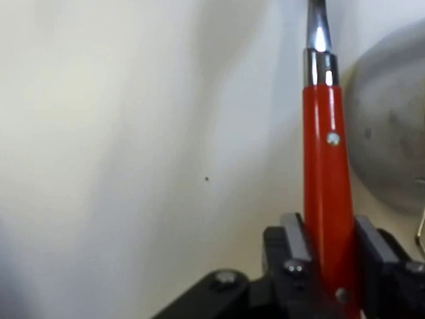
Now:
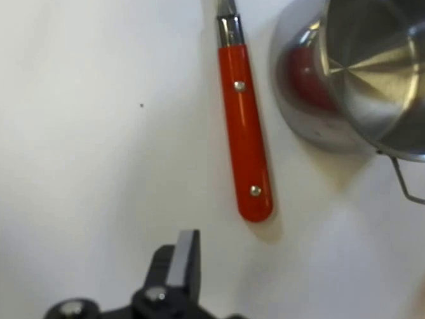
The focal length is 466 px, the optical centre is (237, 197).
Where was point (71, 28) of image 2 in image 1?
[128, 98]
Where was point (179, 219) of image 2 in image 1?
hidden
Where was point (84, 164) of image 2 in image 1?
[146, 245]
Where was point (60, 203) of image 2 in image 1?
[120, 289]
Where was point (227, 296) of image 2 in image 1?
out of view
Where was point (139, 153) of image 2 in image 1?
[204, 228]
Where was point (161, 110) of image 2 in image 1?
[226, 180]
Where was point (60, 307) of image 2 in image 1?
on the gripper
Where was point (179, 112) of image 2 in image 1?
[246, 181]
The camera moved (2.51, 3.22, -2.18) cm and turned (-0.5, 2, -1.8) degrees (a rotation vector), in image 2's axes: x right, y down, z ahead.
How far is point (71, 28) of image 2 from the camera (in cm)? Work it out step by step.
Match in image 1: (128, 98)
Lens distortion: small
Without the rotation = (128, 98) rotated by (0.5, -2, 1.8) degrees = (114, 89)
Shift in y = 89 - 28 = 61 px
Pixels from centre = 89 - 197 = -108 px
Depth = (focal length × move down - pixels from centre × move ahead) / shift = (466 × 3.22 - (-108) × (-2.18)) / 61 = (1500.52 - 235.44) / 61 = 1265.08 / 61 = 20.7 cm
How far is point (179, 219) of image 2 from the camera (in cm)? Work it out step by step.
Match in image 1: hidden, so can't triangulate
Depth by eye ≈ 23.1 cm
